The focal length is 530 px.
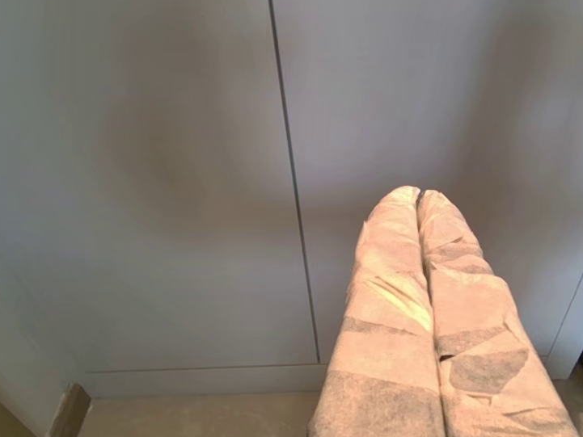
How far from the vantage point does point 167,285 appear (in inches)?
34.90

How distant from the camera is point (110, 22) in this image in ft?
1.93

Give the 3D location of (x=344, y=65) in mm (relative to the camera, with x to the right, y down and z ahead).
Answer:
(59, -174, 605)

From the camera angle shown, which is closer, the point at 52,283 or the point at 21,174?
the point at 21,174

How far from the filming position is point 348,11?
0.56m

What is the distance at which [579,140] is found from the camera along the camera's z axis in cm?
65.1

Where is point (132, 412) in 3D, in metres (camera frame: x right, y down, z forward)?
(-0.320, 0.393, 1.124)

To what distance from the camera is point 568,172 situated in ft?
2.26

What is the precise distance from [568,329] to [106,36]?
878 millimetres

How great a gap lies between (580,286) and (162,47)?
2.410 feet

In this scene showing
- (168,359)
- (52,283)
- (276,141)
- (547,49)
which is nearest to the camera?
(547,49)

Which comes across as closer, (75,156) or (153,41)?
(153,41)

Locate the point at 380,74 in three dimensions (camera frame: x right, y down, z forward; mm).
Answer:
(101, -166, 610)

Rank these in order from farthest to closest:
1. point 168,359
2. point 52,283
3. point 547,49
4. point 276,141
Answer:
point 168,359
point 52,283
point 276,141
point 547,49

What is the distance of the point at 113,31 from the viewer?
596 millimetres

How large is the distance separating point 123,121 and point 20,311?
0.44 m

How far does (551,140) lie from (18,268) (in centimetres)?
78.5

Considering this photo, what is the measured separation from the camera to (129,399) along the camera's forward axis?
1147 mm

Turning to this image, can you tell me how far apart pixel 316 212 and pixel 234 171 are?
12.9 centimetres

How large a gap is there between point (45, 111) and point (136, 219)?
18.3 centimetres

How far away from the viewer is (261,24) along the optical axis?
58.0 cm

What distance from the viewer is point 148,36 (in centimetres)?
59.8

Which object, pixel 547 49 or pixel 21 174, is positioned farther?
pixel 21 174
